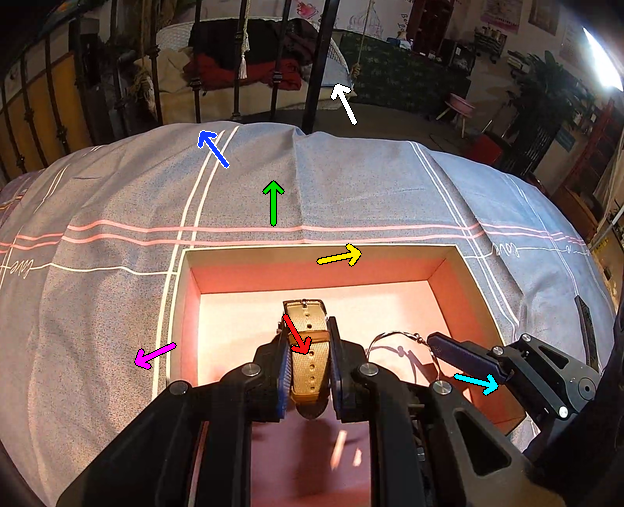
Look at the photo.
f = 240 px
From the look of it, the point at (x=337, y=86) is 100.5 centimeters from the camera.
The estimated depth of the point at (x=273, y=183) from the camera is 23.2 centimeters.
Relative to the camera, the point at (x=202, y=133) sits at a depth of 26.2 centimeters.
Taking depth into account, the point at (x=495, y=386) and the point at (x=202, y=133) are 40.5 centimeters apart.
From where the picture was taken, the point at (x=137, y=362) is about 11.4 centimeters away.
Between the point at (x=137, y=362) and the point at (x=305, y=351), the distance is 11.4 centimeters.
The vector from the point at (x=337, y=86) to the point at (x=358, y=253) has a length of 125.5 centimeters.
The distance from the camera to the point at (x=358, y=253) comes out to 15.5 centimeters.
